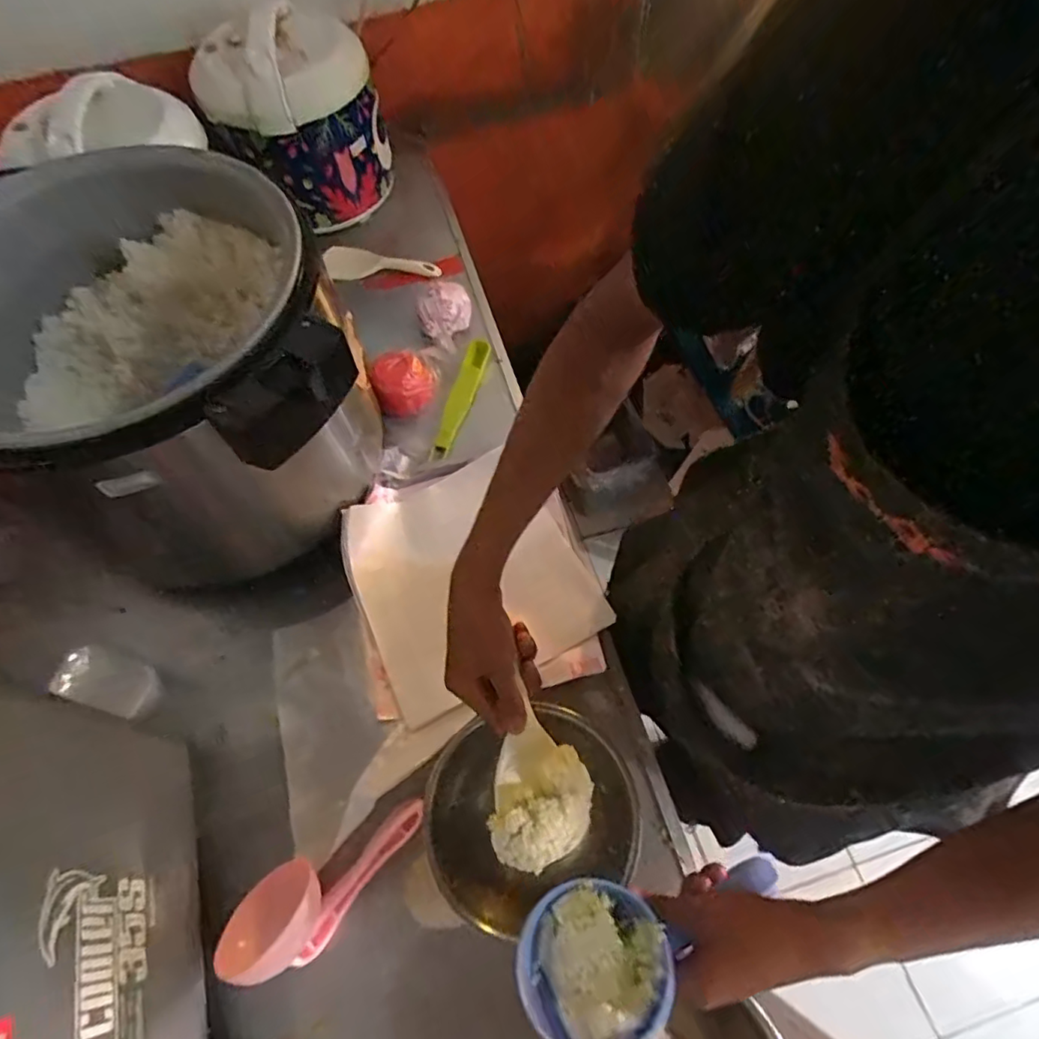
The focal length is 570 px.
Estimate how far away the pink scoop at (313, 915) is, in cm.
52.8
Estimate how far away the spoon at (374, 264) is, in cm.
92.4
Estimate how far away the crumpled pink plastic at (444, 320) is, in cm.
84.4
